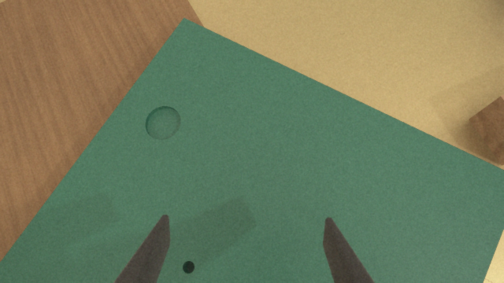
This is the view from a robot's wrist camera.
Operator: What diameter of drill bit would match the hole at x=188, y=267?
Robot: 0.6 cm
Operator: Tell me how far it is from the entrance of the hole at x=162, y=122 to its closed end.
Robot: 0.3 cm
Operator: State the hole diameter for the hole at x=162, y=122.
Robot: 2.0 cm
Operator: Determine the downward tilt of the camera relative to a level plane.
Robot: 71°
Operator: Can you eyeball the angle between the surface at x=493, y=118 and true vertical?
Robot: 0°
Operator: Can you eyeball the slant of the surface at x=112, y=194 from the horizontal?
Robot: 0°
